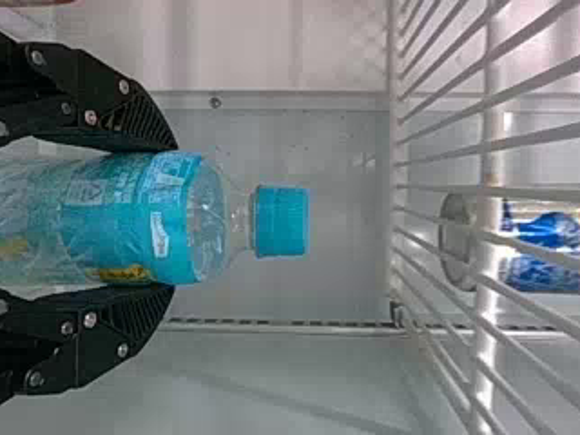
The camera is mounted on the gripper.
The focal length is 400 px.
1. Where along the depth axis is pixel (x=202, y=129), counting from the camera in centimetres? Leave out the unit.
33
2. Report the depth value at pixel (x=154, y=406). Report lengths in centimetres. Leave out the unit.
20
3. How far is pixel (x=58, y=343) from me, looking through this camera in centimetres? Leave out the unit.
12
4. Give me the depth of pixel (x=245, y=229). Report lengths in centimetres. Leave out the unit.
18
5. Tell me whether pixel (x=524, y=203) is closer to the camera than pixel (x=354, y=129). Return a boolean.
True
